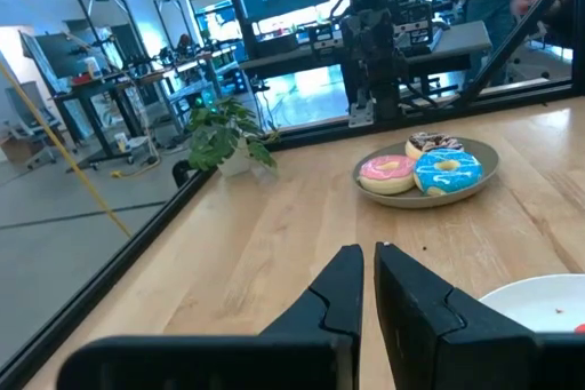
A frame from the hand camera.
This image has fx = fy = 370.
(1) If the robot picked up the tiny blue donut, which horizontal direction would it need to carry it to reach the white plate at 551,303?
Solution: right
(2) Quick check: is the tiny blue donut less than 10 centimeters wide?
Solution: yes
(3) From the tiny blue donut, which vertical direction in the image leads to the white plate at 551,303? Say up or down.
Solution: down
